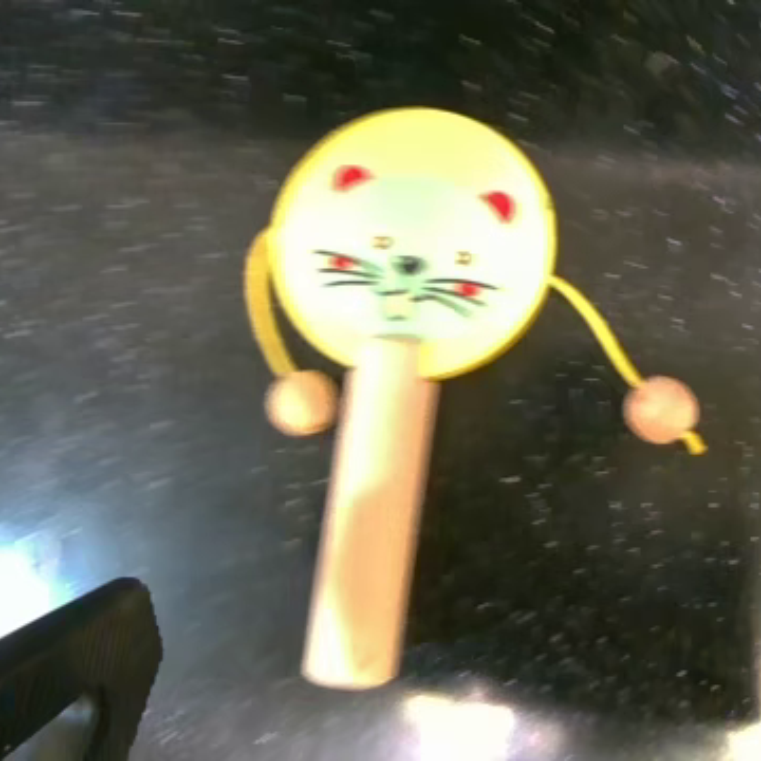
<question>Is the closest approach of the TCP's axis to the cat-faced rattle drum located at (387,413) within 5.1cm?</question>
<answer>Yes</answer>
<question>how much further does the gripper need to advance to be level with the cat-faced rattle drum located at (387,413)
Use centimetres.</question>
<answer>About 2.9cm</answer>
